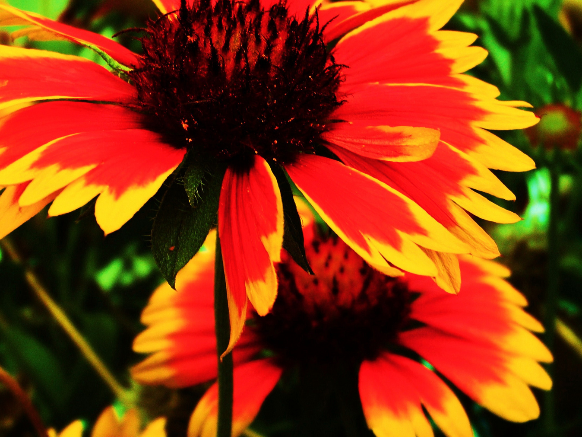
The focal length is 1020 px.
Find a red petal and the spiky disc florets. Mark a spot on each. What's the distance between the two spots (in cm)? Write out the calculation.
Red petal: pixel (250, 240), depth ≈ 12.8 cm
Spiky disc florets: pixel (235, 78), depth ≈ 13.8 cm
Gap in the image plane ≈ 2.2 cm
Depth gap = 13.8 − 12.8 = 1.0 cm
Distance = √(gap in the image plane² + depth gap²) = √(2.2² + 1.0²) = 2.4 cm
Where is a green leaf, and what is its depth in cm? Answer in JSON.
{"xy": [185, 218], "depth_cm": 13.2}
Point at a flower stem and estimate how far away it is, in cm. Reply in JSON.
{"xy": [69, 328], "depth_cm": 20.7}
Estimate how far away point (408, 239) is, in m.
0.130
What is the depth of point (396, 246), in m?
0.130
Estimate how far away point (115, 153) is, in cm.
13.2
